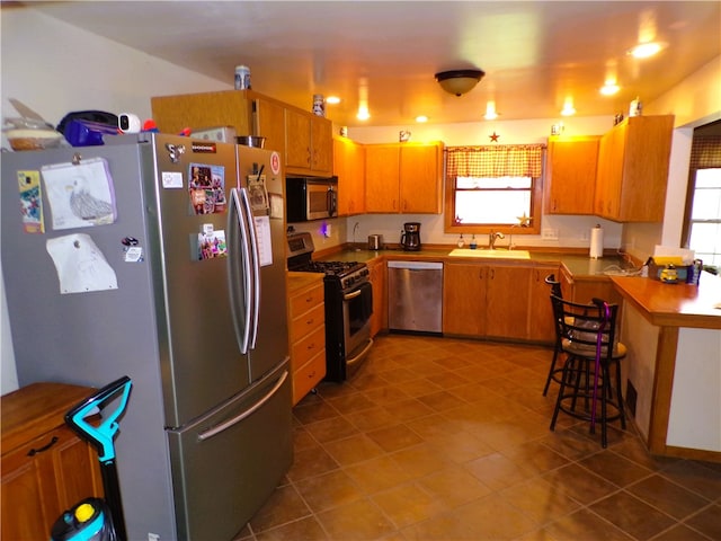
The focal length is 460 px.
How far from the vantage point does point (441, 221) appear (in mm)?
5531

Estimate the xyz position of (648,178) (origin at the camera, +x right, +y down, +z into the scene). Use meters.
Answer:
(2.30, -0.73, 3.67)

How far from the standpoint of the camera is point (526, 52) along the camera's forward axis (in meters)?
2.67

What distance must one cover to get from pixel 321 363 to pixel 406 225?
7.87ft

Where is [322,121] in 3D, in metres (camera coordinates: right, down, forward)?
(-0.29, -1.14, 3.50)

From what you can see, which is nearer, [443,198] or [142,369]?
[142,369]

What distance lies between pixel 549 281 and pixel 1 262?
315 cm

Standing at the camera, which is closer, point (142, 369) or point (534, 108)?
point (142, 369)

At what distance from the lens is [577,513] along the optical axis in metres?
2.26

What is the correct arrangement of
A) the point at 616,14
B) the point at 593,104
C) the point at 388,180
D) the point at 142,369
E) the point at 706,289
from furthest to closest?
1. the point at 388,180
2. the point at 593,104
3. the point at 706,289
4. the point at 616,14
5. the point at 142,369

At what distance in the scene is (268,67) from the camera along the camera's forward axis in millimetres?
2932

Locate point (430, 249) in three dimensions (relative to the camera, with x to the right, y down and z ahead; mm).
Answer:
(848, -251, 5531)

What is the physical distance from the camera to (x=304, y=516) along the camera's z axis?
2.27m

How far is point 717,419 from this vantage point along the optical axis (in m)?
2.62

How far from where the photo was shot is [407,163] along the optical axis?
519 centimetres

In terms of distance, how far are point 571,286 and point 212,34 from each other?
326cm

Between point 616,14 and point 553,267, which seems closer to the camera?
point 616,14

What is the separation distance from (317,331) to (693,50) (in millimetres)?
2984

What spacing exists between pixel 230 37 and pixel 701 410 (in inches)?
131

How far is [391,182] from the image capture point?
525 cm

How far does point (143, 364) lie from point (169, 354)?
0.12 metres

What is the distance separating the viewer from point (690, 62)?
9.57 ft

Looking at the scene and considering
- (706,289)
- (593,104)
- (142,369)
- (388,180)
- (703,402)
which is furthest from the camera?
(388,180)
